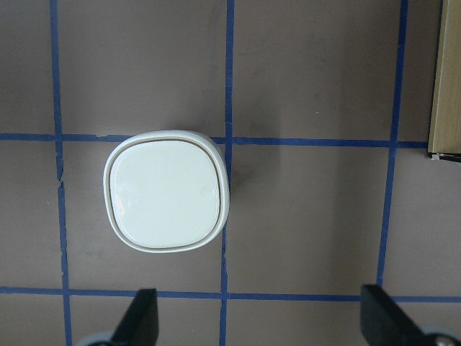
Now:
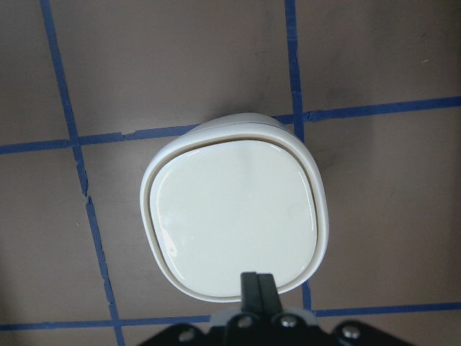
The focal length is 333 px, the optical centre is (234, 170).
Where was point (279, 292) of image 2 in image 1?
[191, 248]
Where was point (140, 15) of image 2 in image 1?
[124, 53]
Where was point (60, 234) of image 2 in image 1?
[31, 210]
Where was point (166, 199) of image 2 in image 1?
[122, 174]
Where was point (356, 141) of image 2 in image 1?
[268, 162]
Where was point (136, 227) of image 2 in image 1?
[96, 210]
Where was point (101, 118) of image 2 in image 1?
[82, 122]
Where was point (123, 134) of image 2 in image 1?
[97, 136]
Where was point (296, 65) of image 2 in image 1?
[230, 103]
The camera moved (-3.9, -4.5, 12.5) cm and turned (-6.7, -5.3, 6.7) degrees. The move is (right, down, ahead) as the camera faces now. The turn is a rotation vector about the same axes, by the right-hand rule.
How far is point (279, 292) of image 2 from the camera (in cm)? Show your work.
Match in image 1: (191, 248)
Lens distortion: small
With the camera's turn undone = (191, 248) rotated by (6.7, 5.3, -6.7) degrees = (229, 210)
Parallax in y = 210 - 292 = -82 px
Pixels from centre = 210 - 170 = 40 px
Depth = (focal length * move down - pixels from centre * move ahead) / parallax = (333 * (-4.5) - 40 * 12.5) / (-82) = (-1498.5 - 500) / (-82) = -1998.5 / (-82) = 24.4 cm
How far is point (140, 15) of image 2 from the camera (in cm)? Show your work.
Match in image 1: (124, 53)
Lens distortion: small
With the camera's turn undone = (124, 53) rotated by (6.7, 5.3, -6.7) degrees = (138, 24)
Parallax in y = 24 - 15 = 9 px, too small to triangulate
Depth: about 32.7 cm
